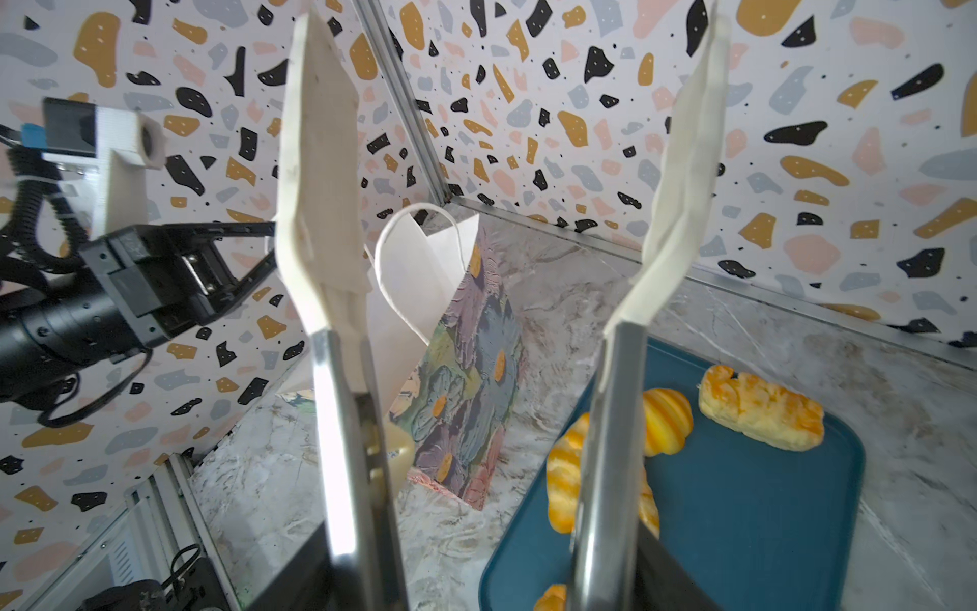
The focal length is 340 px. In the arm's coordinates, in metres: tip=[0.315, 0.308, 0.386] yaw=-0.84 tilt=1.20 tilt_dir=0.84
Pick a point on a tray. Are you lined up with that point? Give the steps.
Tray: at (758, 507)
Going straight down, the gripper lands at: (572, 593)
Error right in the picture ≈ 0.201 m
Error up in the picture ≈ 0.064 m
Picture right, in the arm's axes = (cos(yaw), sin(yaw)) = (cos(-0.84), sin(-0.84)) = (0.667, -0.745)
Picture up, in the arm's axes = (-sin(yaw), cos(yaw)) = (0.745, 0.667)
Move = error right * picture right + error up * picture up = 0.201 * (0.667, -0.745) + 0.064 * (0.745, 0.667) = (0.182, -0.107) m
Goal = tip + move = (0.315, 0.308) + (0.182, -0.107) = (0.497, 0.201) m
Distance to move = sqrt(0.182^2 + (-0.107)^2) = 0.211 m
Lined up (within 0.02 m)? 0.211 >= 0.02, so no
